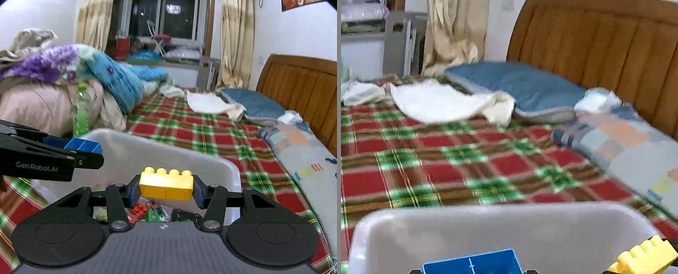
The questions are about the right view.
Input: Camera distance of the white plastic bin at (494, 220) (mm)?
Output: 252 millimeters, roughly.
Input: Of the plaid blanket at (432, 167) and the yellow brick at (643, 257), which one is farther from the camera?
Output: Farther: the plaid blanket
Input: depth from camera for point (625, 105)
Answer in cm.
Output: The depth is 100.0 centimeters.
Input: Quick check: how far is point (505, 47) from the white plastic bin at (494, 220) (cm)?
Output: About 178.1 centimeters, straight-line.
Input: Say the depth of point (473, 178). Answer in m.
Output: Estimated at 0.588 meters.
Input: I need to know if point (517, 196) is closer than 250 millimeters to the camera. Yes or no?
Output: no
